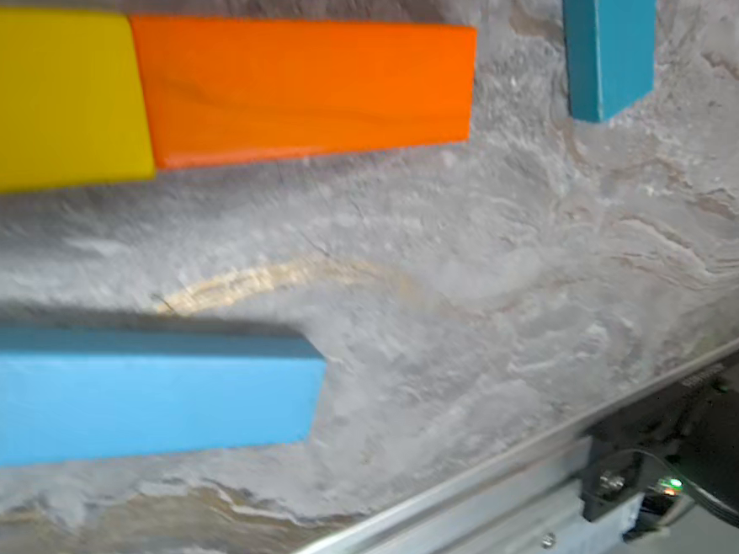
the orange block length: 85 mm
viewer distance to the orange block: 130 mm
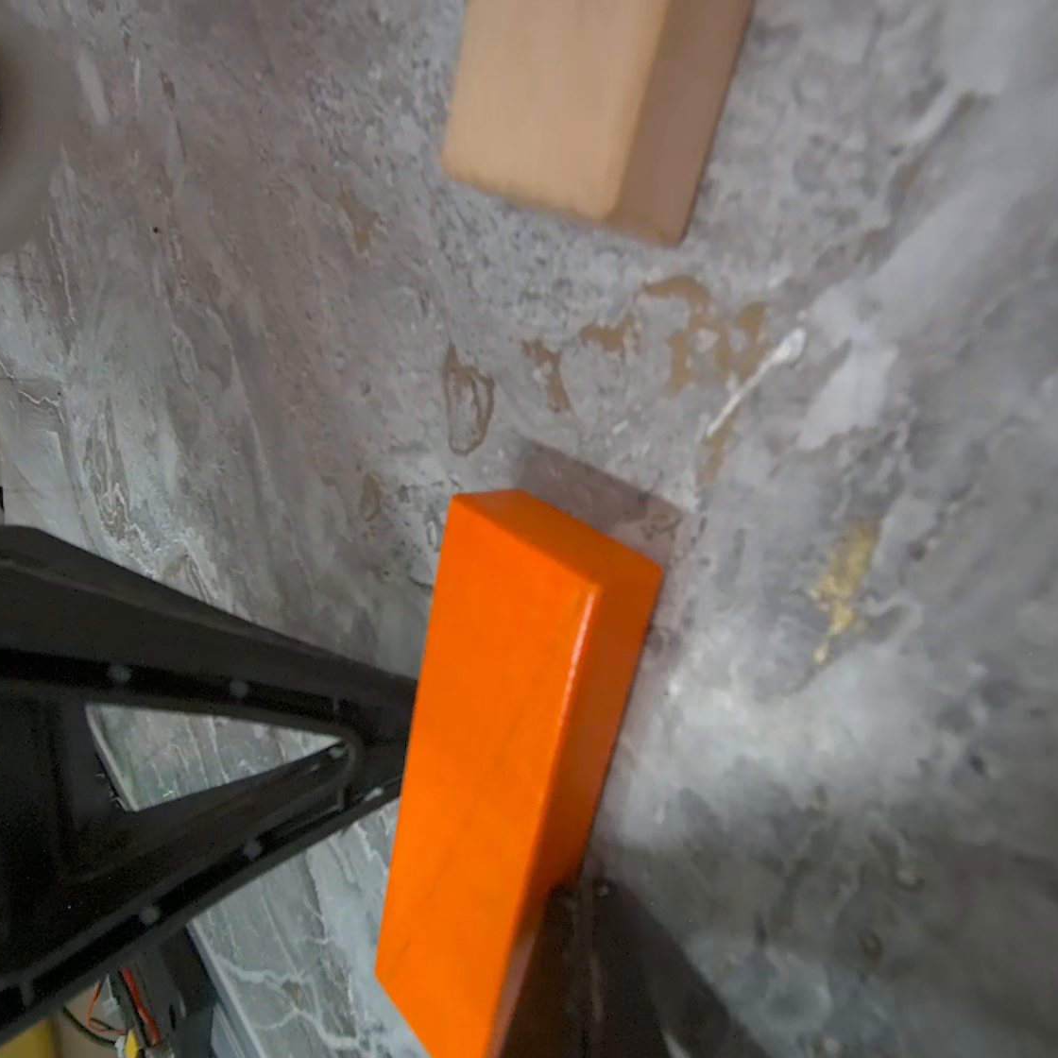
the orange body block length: 81 mm
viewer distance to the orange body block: 76 mm
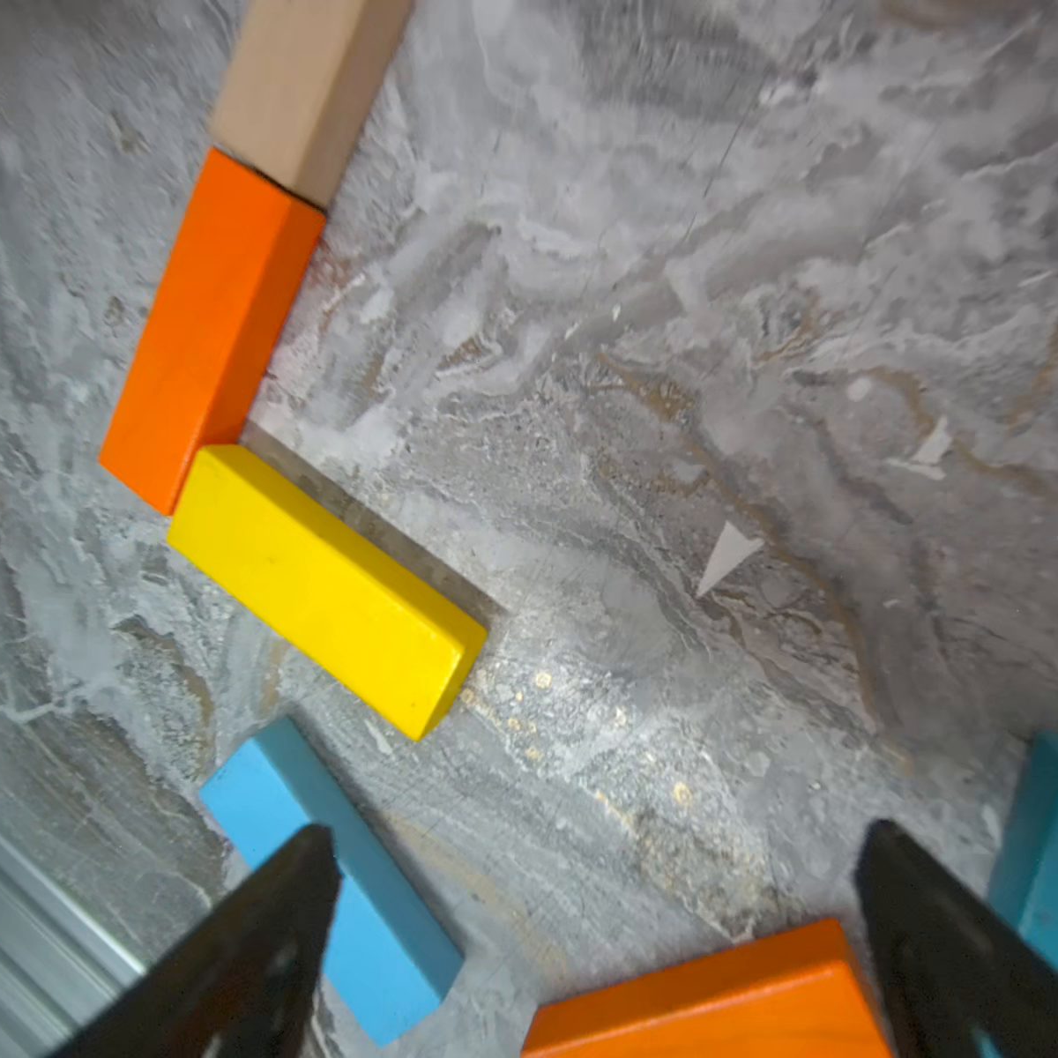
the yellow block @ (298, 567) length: 91 mm
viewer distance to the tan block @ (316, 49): 141 mm
